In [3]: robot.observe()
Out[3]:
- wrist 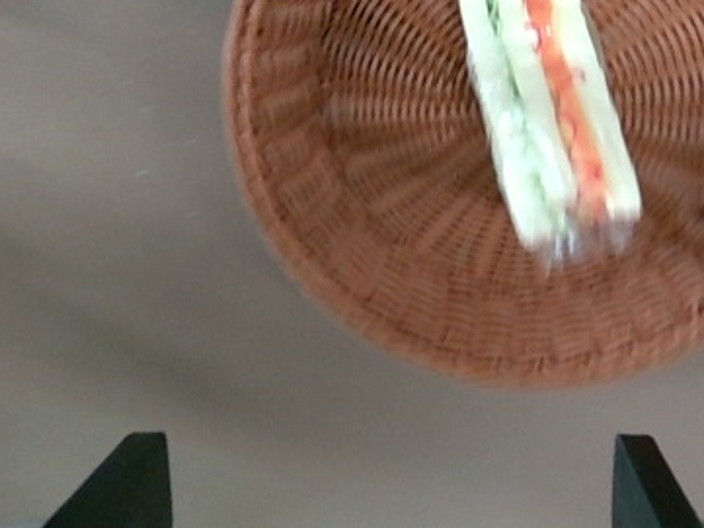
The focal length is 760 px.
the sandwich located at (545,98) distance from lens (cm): 29.3
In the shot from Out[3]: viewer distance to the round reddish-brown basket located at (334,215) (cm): 41.4
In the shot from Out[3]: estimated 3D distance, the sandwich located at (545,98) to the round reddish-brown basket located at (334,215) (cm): 15.4
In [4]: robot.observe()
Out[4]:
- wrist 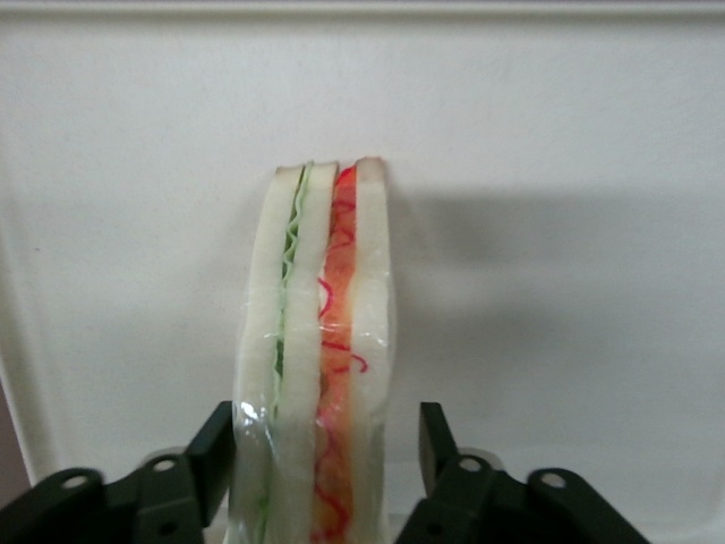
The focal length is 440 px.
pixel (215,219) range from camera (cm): 19.2
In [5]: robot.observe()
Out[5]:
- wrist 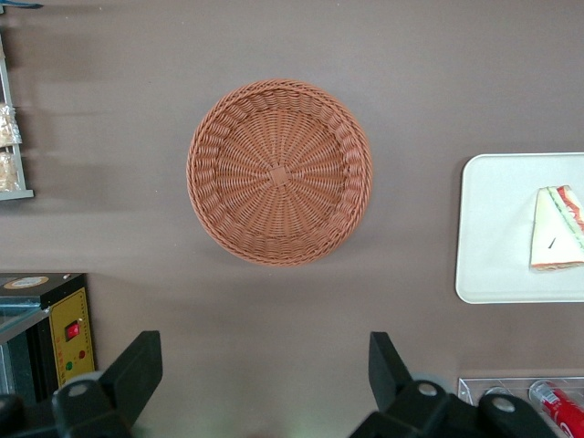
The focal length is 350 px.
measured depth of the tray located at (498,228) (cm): 61.6
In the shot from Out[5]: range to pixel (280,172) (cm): 60.1
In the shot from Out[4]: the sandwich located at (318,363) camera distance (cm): 13.6
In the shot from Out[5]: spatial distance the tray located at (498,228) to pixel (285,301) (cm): 39.9
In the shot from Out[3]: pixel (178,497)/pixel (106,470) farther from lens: pixel (178,497)
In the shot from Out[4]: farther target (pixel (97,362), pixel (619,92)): pixel (97,362)
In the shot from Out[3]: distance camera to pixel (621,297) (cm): 39.9
